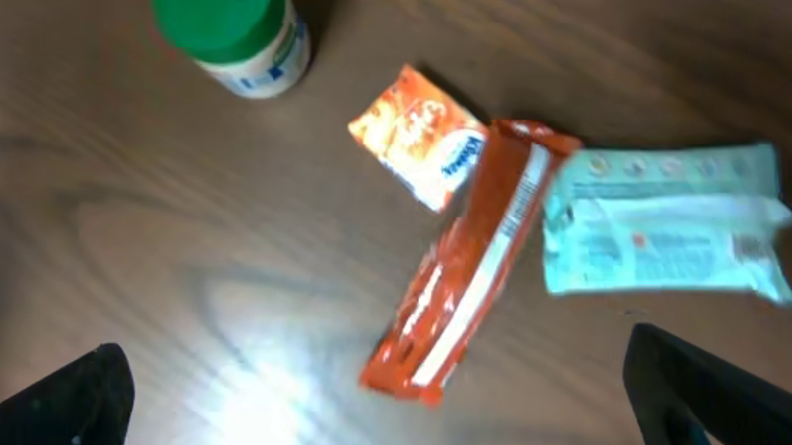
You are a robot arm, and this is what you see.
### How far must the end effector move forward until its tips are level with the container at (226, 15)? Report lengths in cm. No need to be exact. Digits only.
19

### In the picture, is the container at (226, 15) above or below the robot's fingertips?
Above.

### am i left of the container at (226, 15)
No.

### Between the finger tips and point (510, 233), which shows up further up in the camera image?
Point (510, 233).

